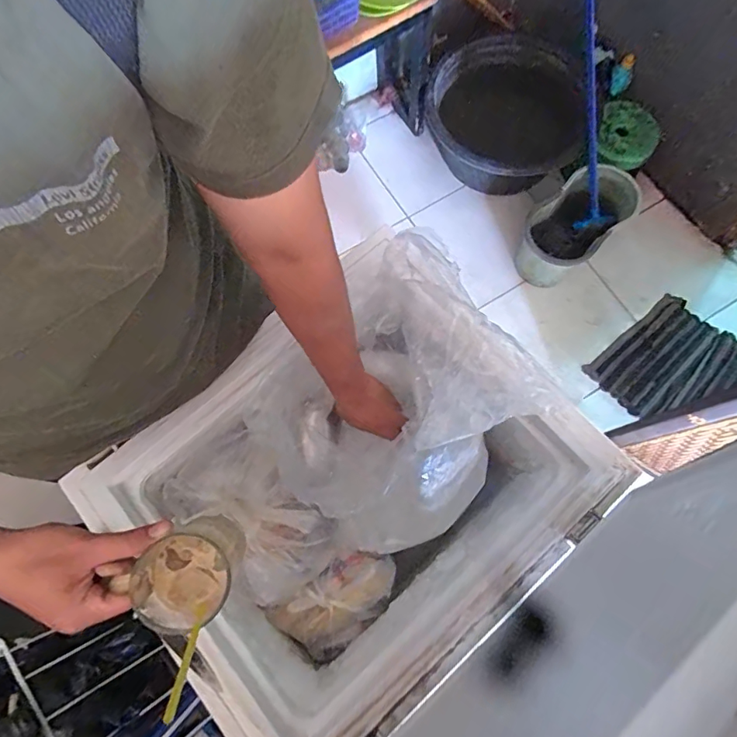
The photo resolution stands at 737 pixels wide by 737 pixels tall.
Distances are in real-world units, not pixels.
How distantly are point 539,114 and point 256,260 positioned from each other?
4.984 feet

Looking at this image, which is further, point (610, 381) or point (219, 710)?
point (610, 381)

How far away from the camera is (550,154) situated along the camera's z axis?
1521 mm

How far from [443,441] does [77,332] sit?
1.169 feet

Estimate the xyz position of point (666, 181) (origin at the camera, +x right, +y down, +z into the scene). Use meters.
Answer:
(0.979, -0.612, 1.520)

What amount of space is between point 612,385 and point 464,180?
32.44 inches

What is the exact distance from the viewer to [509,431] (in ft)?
2.097

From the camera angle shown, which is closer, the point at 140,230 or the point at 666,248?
the point at 140,230

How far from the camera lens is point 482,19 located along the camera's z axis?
1.524 meters

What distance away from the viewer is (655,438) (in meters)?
0.994

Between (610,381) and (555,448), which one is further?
(610,381)

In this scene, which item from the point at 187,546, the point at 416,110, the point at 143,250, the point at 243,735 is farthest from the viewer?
the point at 416,110

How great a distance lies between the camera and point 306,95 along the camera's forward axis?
0.291 meters

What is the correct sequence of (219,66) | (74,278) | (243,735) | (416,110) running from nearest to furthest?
(219,66)
(74,278)
(243,735)
(416,110)

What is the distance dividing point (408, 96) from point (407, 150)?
174 mm

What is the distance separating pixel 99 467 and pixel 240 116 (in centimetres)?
49.1

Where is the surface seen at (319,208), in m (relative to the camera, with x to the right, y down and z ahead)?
(-0.040, -0.131, 0.377)

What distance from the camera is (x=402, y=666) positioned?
0.513 metres

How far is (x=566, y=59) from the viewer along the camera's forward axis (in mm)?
1439

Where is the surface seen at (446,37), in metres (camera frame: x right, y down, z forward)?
(0.264, -1.122, 1.571)

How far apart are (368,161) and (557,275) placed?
0.771m

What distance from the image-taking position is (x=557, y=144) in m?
1.505

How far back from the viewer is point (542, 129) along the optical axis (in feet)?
5.046
